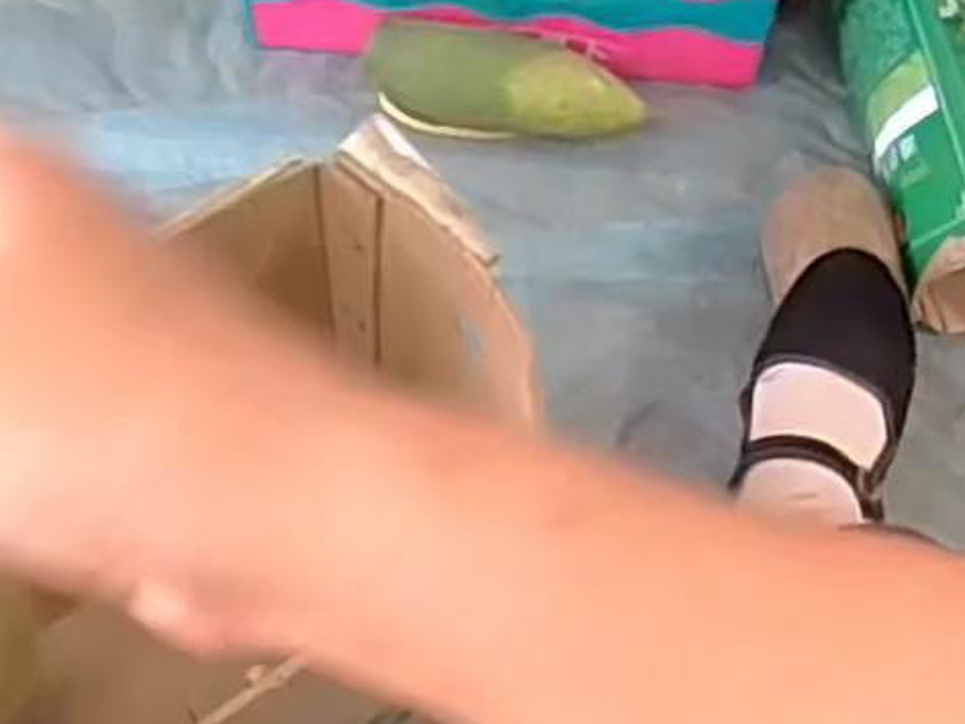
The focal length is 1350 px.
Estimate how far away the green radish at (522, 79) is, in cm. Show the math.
Edges: (364, 70), (645, 102)
Real size ≈ 18.0 cm
Apparent size = √((645 − 364)² + (102 − 70)²) = 283 px
Distance from the camera = focal length × real size / apparent size = 1350 × 18.0 / 283 = 85.9 cm
